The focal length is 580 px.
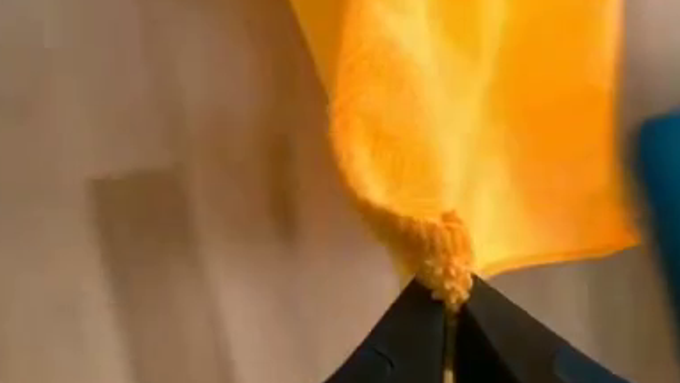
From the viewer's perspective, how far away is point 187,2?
0.855ft

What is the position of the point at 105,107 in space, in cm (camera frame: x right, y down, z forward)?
(-9.9, -3.6, 25.6)

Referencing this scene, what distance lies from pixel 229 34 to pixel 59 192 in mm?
100

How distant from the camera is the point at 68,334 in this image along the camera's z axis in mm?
257

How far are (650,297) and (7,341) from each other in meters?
0.329

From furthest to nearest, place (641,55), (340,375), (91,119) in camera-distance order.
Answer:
(641,55), (91,119), (340,375)

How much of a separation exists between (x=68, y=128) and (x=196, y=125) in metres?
0.052

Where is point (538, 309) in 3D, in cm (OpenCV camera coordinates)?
(10.9, 6.5, 30.7)

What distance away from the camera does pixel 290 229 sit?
10.83 inches

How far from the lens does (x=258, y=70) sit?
269 millimetres

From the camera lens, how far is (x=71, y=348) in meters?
0.257

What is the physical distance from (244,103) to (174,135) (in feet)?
0.110

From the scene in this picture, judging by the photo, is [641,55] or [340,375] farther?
[641,55]

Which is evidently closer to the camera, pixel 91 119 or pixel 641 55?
pixel 91 119

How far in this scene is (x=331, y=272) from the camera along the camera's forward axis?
0.920 feet

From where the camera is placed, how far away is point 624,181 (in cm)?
31.6

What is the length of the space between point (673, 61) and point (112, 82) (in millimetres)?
298

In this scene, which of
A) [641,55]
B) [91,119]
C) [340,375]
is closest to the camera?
[340,375]

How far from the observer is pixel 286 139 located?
0.895 ft

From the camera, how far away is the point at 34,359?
0.254 metres

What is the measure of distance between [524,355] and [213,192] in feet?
0.701

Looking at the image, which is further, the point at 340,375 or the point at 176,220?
the point at 176,220

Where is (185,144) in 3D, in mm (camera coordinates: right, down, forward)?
(-68, -21, 263)
